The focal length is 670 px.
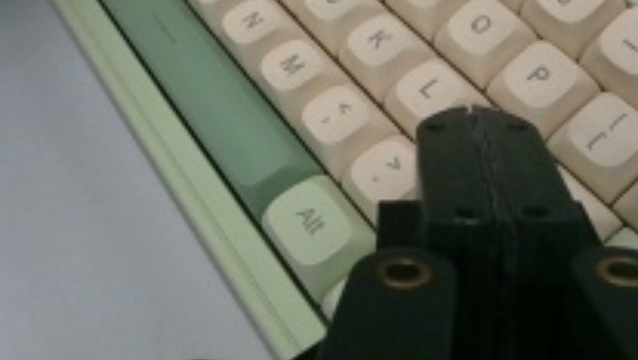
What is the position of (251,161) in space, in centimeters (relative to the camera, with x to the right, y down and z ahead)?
(-1.4, -0.4, 15.0)

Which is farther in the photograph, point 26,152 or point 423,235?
point 26,152

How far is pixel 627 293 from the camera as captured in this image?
0.062 m

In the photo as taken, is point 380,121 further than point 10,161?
No

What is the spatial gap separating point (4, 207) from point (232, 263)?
3.46 inches

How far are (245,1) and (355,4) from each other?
3.1cm

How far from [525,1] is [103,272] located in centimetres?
12.4

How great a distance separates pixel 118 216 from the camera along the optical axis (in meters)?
0.188

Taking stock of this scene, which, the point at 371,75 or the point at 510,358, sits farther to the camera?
the point at 371,75

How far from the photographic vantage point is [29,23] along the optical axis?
23.5cm

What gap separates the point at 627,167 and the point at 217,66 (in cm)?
9.7

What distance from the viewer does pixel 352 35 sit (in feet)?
0.511

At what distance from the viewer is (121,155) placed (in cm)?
19.7

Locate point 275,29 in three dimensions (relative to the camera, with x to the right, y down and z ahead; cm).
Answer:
(-1.0, -3.7, 16.4)

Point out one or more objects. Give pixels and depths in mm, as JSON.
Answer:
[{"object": "keyboard", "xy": [624, 29], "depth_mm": 130}]

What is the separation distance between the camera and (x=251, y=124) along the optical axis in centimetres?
15.5

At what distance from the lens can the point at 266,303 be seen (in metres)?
0.140

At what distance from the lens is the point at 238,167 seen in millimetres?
151
